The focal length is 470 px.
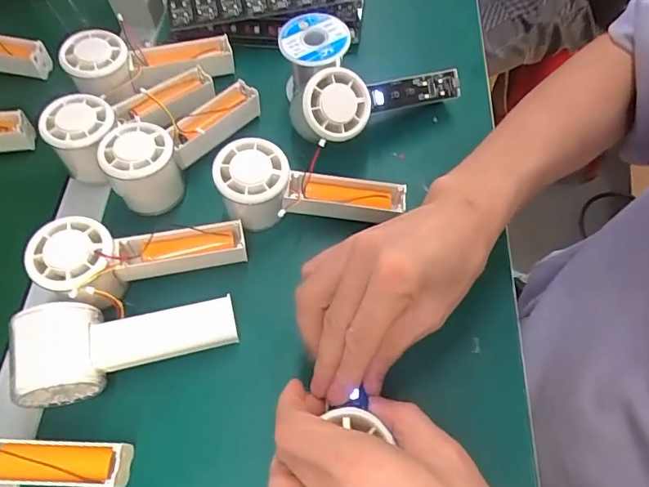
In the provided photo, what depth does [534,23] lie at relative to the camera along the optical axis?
79.8 cm

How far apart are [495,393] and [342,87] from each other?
0.864 feet

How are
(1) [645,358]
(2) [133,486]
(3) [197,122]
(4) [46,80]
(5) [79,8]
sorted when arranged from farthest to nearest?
(5) [79,8]
(4) [46,80]
(3) [197,122]
(2) [133,486]
(1) [645,358]

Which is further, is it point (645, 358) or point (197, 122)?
point (197, 122)

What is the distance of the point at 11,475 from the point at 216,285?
177 mm

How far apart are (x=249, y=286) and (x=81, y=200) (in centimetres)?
18.3

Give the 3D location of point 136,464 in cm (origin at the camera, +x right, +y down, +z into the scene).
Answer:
(-13.5, 15.9, 33.7)

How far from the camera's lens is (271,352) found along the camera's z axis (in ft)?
1.192

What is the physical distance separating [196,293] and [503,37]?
70.0 cm

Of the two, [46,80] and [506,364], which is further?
[46,80]

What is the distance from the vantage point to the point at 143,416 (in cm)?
34.7

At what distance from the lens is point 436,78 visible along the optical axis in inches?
16.62

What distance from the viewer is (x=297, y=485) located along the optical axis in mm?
241

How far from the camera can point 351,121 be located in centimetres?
38.7

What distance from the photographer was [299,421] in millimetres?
237

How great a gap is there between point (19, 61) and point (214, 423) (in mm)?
408

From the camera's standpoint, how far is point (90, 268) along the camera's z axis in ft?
1.082

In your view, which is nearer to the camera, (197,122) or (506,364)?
(506,364)

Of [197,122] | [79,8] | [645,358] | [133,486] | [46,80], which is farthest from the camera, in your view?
[79,8]

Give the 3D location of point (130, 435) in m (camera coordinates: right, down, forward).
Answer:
(-0.141, 0.140, 0.342)

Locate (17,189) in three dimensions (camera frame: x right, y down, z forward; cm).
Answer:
(-31.2, -5.4, 47.8)

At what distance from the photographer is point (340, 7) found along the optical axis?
0.483 meters

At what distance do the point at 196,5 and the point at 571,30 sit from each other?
0.682m
